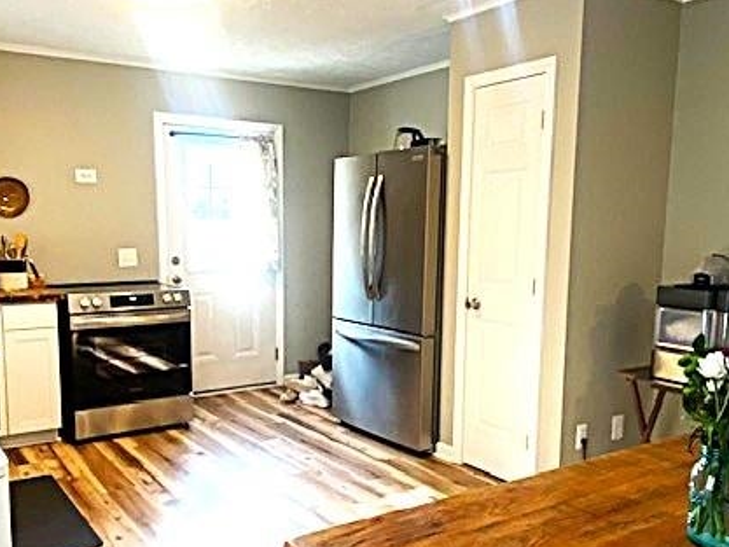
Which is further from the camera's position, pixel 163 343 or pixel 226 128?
pixel 226 128

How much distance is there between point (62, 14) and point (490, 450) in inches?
126

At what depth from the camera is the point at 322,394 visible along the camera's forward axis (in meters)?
5.34

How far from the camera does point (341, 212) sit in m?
4.54

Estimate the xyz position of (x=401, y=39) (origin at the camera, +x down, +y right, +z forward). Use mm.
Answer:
(-1373, 208, 4401)

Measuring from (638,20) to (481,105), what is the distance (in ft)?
2.57

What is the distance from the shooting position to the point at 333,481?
3684 millimetres

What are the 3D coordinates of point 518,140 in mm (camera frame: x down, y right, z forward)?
(-634, 736, 3600)

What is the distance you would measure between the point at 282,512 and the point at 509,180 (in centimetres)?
194

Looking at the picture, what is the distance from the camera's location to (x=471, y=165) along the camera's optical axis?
385 centimetres

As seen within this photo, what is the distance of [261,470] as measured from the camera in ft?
12.5

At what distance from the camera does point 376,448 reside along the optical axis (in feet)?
14.0

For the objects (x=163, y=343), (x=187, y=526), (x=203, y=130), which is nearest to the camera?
(x=187, y=526)

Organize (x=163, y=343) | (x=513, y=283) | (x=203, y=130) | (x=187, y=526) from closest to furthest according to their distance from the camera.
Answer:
(x=187, y=526) → (x=513, y=283) → (x=163, y=343) → (x=203, y=130)

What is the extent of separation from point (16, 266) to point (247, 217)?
6.09 ft

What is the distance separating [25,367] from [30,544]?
1461 mm

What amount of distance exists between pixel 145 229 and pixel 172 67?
115 cm

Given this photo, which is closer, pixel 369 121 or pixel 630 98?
pixel 630 98

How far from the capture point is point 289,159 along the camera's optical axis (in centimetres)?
577

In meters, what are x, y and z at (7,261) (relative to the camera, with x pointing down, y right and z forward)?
(-0.08, -2.16, 4.25)

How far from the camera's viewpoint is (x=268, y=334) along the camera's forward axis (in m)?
5.78

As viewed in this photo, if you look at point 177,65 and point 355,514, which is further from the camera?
point 177,65

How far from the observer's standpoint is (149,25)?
13.3ft
